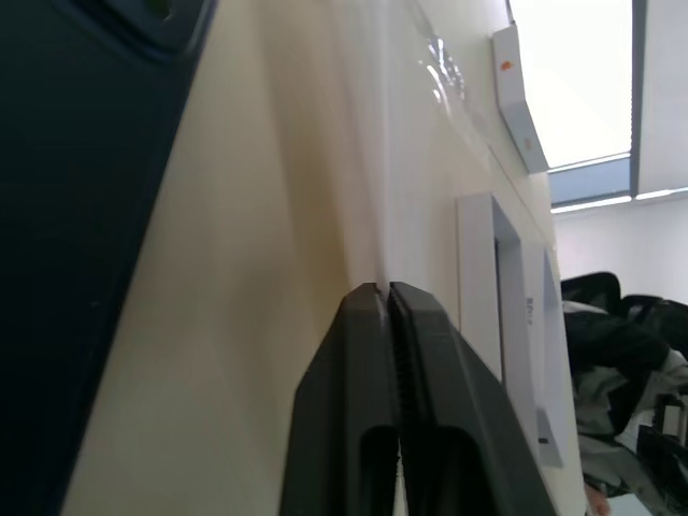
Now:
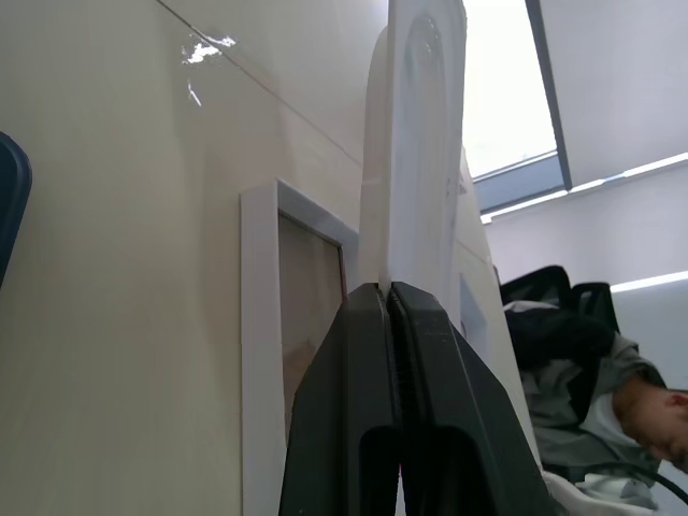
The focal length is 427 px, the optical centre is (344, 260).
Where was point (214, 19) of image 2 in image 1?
out of view
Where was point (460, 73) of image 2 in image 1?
out of view
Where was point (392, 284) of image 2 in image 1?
on the gripper
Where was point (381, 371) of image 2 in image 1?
on the gripper
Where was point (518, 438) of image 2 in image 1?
on the gripper
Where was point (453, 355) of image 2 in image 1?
on the gripper
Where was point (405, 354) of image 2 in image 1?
on the gripper
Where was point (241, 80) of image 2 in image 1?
out of view
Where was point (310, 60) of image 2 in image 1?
out of view
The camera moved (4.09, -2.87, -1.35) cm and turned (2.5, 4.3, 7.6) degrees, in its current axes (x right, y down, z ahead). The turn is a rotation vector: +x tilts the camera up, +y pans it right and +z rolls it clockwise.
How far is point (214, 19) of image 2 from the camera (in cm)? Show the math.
In image 1: out of view, so can't triangulate
Estimated depth ≈ 22.5 cm
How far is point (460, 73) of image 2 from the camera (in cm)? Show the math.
In image 1: out of view, so can't triangulate
Estimated depth ≈ 16.0 cm
